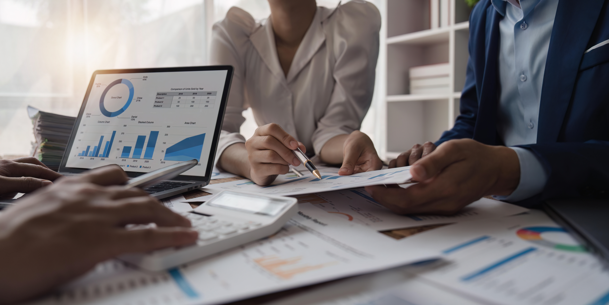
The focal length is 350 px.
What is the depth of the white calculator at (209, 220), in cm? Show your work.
Endpoints: (119, 258), (297, 200)
Physical span ≈ 22.2 cm
Span in the image = sqrt((297 - 119)^2 + (258 - 200)^2) = 187 px
Depth = focal length * physical span / span in the image = 350 * 22.2 / 187 = 41.6 cm
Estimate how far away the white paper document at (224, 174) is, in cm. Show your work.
Endpoints: (213, 167), (236, 176)
Physical span ≈ 6.5 cm
Span in the image = sqrt((236 - 213)^2 + (176 - 167)^2) = 25 px
Depth = focal length * physical span / span in the image = 350 * 6.5 / 25 = 91.0 cm
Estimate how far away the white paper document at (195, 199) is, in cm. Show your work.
Endpoints: (180, 200), (208, 199)
Physical span ≈ 4.9 cm
Span in the image = sqrt((208 - 180)^2 + (200 - 199)^2) = 28 px
Depth = focal length * physical span / span in the image = 350 * 4.9 / 28 = 61.3 cm
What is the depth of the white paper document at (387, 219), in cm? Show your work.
Endpoints: (294, 196), (516, 214)
Physical span ≈ 32.4 cm
Span in the image = sqrt((516 - 294)^2 + (214 - 196)^2) = 223 px
Depth = focal length * physical span / span in the image = 350 * 32.4 / 223 = 50.9 cm
